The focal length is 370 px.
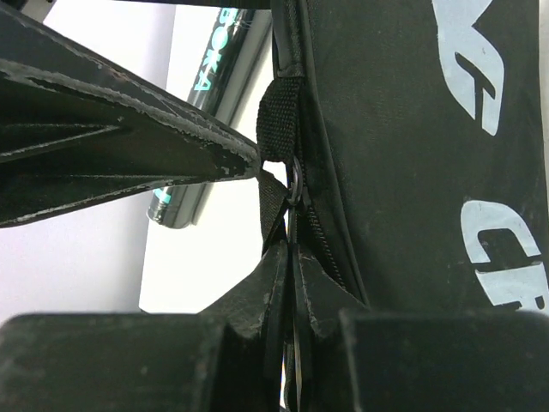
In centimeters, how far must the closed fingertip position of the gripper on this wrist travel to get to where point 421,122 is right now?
8.8

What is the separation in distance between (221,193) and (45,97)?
452mm

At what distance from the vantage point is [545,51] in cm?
24.4

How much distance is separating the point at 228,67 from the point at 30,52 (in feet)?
1.41

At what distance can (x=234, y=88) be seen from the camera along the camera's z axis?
1.628 ft

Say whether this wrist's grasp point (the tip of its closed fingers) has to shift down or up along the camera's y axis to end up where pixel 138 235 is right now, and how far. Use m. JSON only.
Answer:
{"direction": "down", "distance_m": 0.041}

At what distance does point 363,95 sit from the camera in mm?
150

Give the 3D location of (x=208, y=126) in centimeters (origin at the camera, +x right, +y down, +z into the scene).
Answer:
(-1.6, -2.0, 9.3)

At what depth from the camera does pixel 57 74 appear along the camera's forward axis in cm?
7.5

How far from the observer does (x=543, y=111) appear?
24.2 cm

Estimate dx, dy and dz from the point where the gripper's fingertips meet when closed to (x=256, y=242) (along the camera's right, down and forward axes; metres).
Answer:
(-0.028, 0.027, 0.312)

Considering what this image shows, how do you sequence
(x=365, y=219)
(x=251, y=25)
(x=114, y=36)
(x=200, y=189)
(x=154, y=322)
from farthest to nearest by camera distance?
(x=114, y=36) > (x=200, y=189) > (x=251, y=25) > (x=365, y=219) > (x=154, y=322)

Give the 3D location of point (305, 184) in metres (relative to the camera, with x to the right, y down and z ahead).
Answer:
(0.011, -0.008, 0.129)

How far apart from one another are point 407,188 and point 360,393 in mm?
145

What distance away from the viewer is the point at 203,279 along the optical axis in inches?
21.47

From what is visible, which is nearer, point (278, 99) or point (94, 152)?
point (94, 152)

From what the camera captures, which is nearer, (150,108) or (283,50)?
(150,108)

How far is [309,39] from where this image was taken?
121 millimetres

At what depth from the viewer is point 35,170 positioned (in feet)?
0.33

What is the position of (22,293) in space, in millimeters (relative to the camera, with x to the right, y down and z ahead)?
(-421, 147, 643)

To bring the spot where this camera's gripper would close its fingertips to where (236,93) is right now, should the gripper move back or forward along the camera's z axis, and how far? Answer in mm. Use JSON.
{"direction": "forward", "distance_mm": 352}

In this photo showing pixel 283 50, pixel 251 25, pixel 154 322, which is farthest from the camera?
pixel 251 25

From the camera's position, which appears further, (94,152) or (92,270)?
(92,270)

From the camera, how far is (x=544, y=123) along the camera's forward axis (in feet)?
0.79

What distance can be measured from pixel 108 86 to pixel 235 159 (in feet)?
0.11

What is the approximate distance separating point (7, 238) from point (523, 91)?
28.56 inches

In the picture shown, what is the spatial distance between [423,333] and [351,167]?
115 mm
